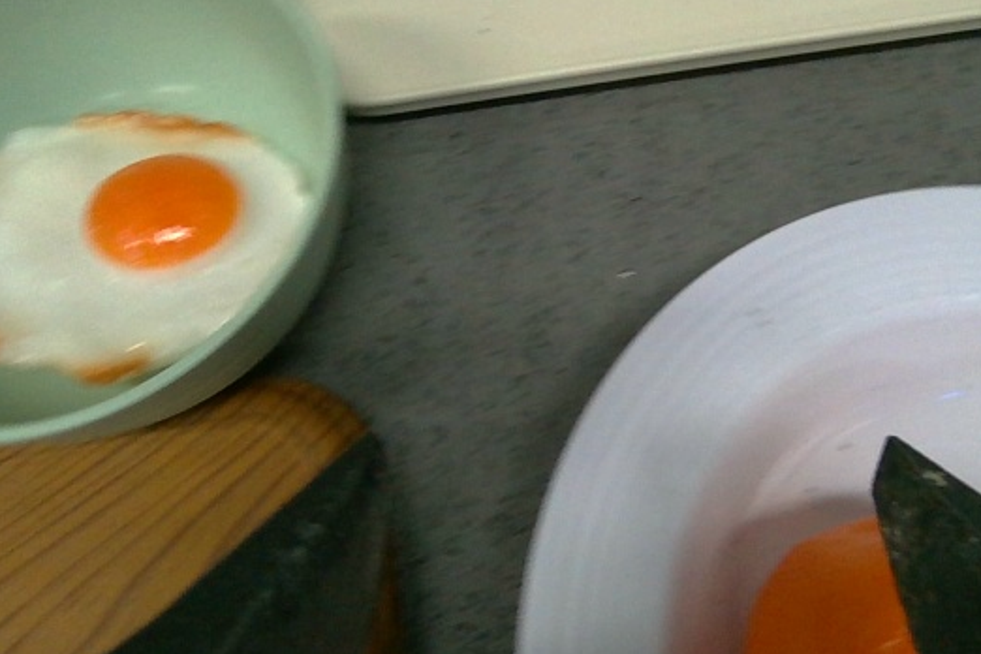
### Which is nearer to the fingers' tips: the fried egg or the pale green bowl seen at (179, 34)?
The fried egg

